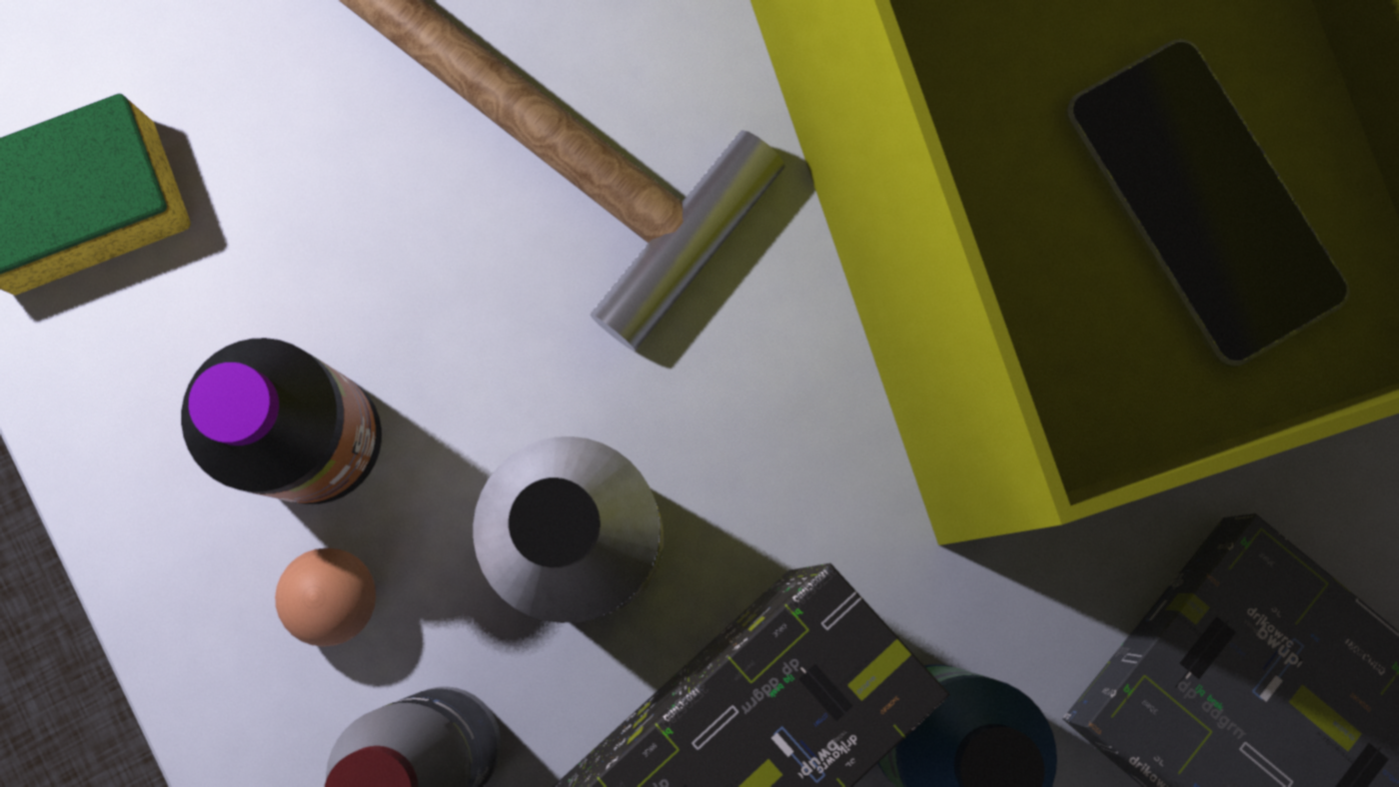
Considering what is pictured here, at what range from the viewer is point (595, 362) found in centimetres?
67.8

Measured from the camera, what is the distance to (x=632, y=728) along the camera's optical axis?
55.2 cm

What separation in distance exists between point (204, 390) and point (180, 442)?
0.137m

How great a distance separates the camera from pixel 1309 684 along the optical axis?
62.3 cm

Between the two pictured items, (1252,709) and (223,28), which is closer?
(1252,709)

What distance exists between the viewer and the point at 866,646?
1.548 feet

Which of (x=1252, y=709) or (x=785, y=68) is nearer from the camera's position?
(x=1252, y=709)

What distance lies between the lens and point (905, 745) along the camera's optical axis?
0.561 meters

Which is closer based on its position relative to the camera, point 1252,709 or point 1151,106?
point 1252,709

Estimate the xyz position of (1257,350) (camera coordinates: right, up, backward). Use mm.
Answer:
(255, 20, -671)

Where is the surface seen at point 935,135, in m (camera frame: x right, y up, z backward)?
(0.075, 0.082, -0.466)

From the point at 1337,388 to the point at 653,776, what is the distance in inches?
15.53

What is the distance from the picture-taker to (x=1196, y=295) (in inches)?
26.53

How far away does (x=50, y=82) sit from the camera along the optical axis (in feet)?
2.273

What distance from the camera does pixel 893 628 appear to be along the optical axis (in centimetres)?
66.3

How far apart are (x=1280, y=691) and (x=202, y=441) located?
0.455m

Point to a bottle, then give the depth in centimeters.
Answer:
(568, 530), 48.7 centimeters

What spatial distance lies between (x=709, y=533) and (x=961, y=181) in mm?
203

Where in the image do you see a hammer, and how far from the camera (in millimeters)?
(593, 166), 664 millimeters
